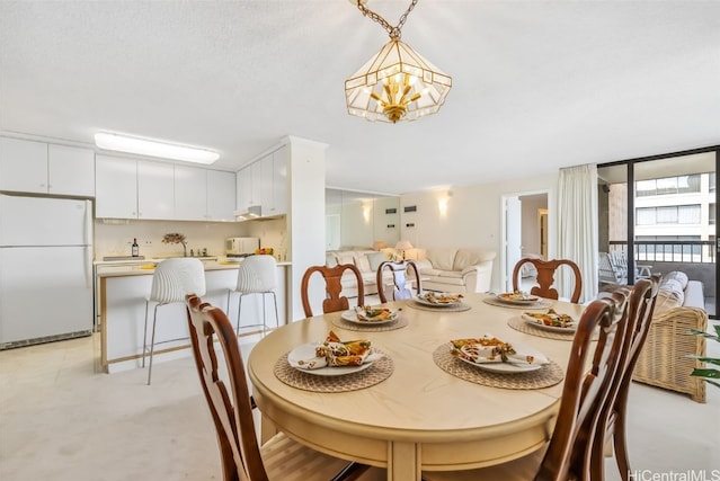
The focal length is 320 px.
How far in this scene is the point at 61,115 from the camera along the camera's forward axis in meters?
2.83

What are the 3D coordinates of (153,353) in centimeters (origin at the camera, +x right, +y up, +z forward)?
(-186, -102, 286)

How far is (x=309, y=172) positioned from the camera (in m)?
3.54

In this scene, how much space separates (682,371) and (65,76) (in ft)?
15.2

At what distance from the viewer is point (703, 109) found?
2824 millimetres

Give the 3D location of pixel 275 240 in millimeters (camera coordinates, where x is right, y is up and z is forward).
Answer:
(-1241, -2, 4670)

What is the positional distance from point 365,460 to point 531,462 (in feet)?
1.85

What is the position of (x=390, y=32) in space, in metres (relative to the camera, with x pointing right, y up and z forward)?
(0.16, 1.09, 1.67)

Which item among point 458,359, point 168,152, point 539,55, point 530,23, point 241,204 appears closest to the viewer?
point 458,359

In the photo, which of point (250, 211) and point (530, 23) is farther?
point (250, 211)

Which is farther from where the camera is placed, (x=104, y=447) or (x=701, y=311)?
(x=701, y=311)

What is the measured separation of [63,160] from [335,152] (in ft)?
10.0

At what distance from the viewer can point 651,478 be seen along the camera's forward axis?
57.5 inches

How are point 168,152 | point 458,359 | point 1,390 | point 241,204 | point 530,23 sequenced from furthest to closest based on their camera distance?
point 241,204
point 168,152
point 1,390
point 530,23
point 458,359

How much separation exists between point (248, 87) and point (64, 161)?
279cm

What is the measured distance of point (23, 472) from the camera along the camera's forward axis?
1515mm

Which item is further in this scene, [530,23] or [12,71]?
[12,71]

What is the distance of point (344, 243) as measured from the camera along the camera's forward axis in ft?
24.4

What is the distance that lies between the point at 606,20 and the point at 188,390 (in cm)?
346

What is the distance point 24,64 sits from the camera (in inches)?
79.4

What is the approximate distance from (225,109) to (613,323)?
297 centimetres

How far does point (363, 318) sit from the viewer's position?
4.70ft

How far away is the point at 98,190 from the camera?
3.96m
